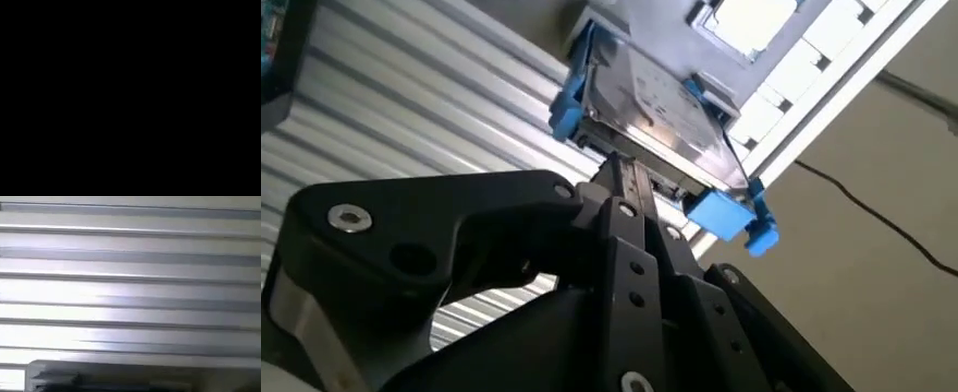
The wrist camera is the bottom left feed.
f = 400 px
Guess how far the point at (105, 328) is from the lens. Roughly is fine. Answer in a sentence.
The point at (105, 328) lies at roughly 35 centimeters from the camera.
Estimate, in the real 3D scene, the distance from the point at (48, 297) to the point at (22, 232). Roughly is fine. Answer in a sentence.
The vector from the point at (48, 297) to the point at (22, 232) has a length of 6 centimeters.
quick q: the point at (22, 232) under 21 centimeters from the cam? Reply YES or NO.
NO
